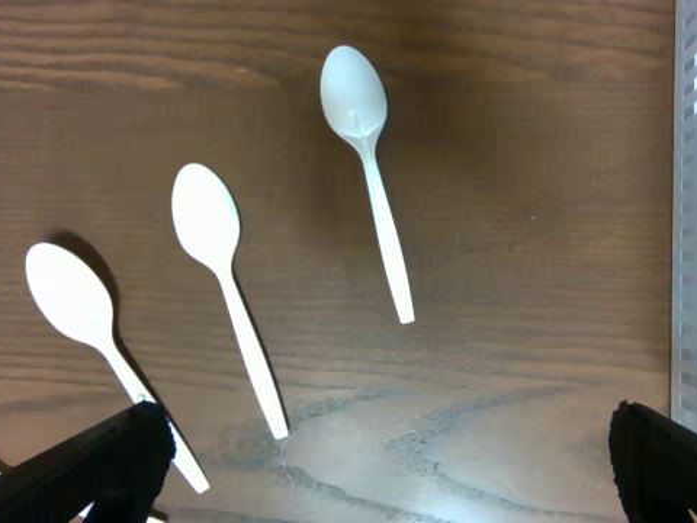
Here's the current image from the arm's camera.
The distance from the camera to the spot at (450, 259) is 0.272 meters.
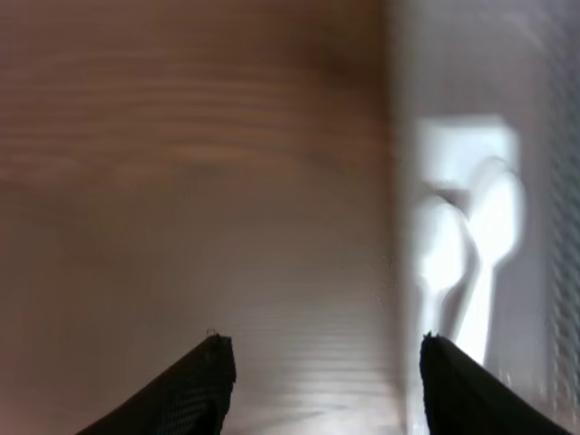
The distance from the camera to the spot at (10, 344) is 0.306 meters.
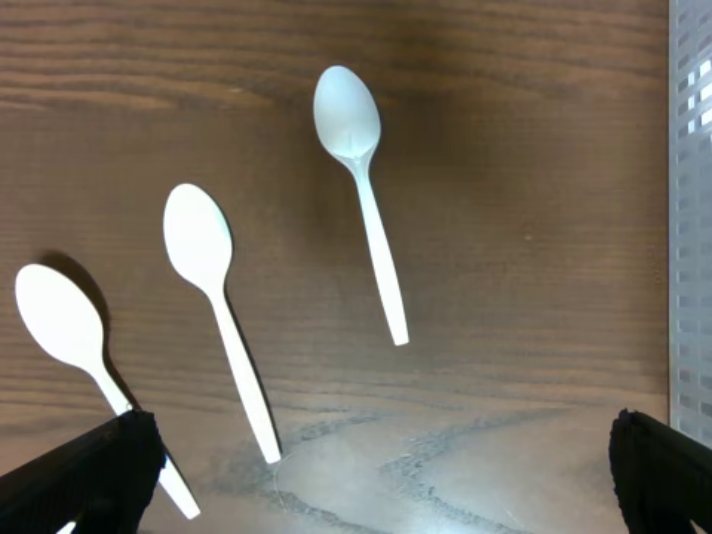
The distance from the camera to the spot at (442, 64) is 0.285 meters.
